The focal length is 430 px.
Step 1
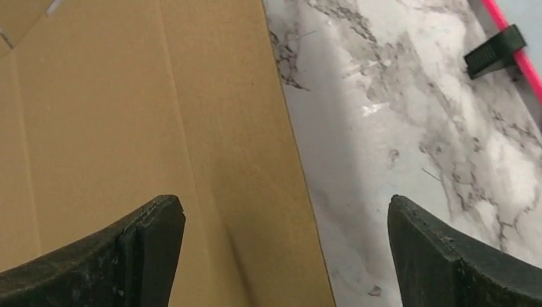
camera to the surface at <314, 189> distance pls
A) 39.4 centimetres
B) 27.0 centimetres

B

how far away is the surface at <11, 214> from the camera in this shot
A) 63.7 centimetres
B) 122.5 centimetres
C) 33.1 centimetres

C

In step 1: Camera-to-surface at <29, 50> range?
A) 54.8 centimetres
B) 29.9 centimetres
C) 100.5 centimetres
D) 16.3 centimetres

B

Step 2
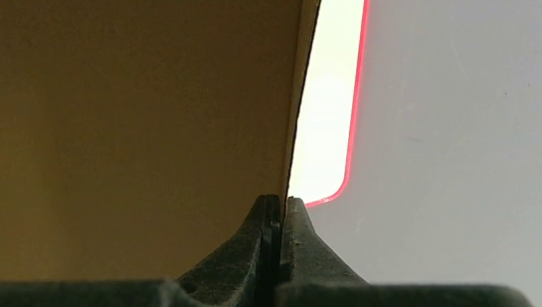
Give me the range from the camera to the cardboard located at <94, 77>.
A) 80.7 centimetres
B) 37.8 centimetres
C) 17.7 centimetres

C

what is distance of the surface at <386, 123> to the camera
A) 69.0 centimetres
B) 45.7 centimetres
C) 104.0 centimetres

B

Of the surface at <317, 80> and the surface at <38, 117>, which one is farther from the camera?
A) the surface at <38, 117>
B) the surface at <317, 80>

B

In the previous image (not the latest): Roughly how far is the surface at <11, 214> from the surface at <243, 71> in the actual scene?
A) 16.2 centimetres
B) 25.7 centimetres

B

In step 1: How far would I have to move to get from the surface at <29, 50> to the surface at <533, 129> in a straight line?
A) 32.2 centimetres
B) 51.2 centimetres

A

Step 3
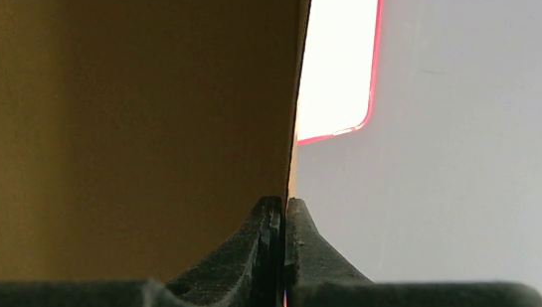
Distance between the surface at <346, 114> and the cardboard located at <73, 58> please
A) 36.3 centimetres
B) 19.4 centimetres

A

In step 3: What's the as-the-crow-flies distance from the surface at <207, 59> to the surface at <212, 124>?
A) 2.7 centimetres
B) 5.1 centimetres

A

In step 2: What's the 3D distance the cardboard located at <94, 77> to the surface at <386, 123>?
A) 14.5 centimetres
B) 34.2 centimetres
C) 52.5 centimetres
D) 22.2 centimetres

B

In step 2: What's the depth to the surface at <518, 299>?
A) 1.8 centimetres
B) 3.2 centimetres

B

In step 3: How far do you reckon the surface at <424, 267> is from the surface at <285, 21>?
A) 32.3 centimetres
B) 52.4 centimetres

B

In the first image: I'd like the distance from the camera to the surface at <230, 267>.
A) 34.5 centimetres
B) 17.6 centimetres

B

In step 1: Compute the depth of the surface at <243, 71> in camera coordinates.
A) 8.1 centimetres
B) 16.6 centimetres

B

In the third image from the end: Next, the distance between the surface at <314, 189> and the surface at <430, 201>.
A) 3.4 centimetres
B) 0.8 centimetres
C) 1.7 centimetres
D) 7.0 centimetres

D

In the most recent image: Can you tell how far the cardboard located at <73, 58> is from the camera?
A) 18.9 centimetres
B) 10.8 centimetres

A

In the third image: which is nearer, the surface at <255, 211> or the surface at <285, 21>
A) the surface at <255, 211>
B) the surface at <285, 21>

A

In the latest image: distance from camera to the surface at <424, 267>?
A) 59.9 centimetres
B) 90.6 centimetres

A

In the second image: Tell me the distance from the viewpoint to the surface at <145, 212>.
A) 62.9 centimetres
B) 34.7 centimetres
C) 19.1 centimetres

C

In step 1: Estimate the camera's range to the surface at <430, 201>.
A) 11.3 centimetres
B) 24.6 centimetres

B

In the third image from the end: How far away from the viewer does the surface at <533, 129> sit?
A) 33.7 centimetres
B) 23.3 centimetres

B

